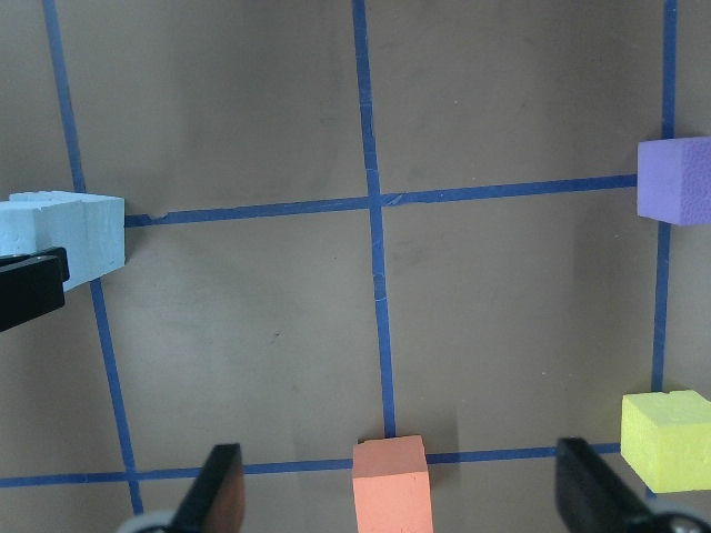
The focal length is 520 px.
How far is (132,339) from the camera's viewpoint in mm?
456

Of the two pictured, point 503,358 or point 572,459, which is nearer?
point 572,459

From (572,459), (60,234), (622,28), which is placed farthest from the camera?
(622,28)

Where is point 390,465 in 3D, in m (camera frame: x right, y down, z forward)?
(0.027, 0.164, 0.424)

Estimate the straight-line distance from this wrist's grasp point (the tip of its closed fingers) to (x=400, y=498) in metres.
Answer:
0.284

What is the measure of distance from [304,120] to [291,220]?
3.20 inches

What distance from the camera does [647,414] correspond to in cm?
41.8

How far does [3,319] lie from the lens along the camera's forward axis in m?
0.241

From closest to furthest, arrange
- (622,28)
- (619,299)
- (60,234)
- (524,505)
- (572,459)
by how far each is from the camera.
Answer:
(572,459), (60,234), (622,28), (619,299), (524,505)

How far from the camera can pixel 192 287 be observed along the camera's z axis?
445 millimetres

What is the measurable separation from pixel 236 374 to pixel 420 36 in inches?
12.67

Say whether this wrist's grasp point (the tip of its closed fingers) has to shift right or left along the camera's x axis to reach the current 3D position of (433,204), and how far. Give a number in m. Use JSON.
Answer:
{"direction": "right", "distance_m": 0.051}

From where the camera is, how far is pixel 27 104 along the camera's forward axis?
0.418 meters

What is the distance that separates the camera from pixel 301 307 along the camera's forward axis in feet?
1.461

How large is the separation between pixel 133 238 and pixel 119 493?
0.248m

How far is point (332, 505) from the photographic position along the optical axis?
48.4 cm

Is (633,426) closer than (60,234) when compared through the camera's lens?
No

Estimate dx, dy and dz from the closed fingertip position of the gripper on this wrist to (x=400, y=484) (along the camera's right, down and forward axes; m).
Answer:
(0.022, 0.116, 0.251)

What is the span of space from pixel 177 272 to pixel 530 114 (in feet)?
1.044

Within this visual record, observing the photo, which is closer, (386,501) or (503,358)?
(386,501)

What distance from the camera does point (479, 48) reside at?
0.398m

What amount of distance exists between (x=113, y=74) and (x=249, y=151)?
12.2cm

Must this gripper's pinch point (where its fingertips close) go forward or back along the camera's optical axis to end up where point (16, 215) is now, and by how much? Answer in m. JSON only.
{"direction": "forward", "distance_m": 0.155}

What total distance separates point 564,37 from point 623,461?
0.370 metres

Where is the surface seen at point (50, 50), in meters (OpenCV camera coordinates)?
(-0.244, -0.172, 0.408)

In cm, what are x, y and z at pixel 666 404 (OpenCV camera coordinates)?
(25.7, 11.5, 43.0)

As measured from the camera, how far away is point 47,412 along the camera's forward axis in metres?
0.474
